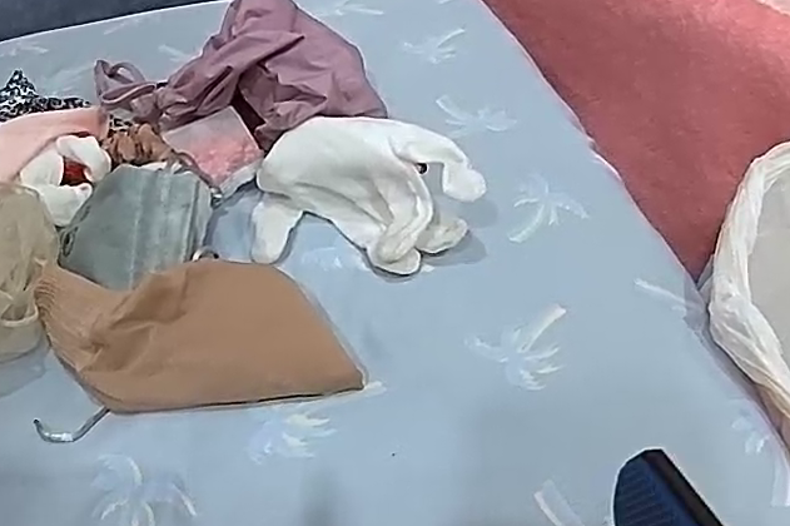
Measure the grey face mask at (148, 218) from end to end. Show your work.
Physical size ≈ 6.1 cm
Edge pixels: (104, 286), (182, 166)
Size in the image = sqrt((182 - 104)^2 + (286 - 166)^2) = 143 px
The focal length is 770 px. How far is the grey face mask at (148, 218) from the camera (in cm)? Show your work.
Distance = focal length * physical size / size in the image = 770 * 6.1 / 143 = 32.8 cm
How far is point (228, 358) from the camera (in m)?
0.297
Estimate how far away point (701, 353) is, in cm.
29.3
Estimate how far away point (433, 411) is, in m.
0.290
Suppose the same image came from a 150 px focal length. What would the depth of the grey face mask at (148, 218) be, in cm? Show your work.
Distance = focal length * physical size / size in the image = 150 * 6.1 / 143 = 6.4 cm
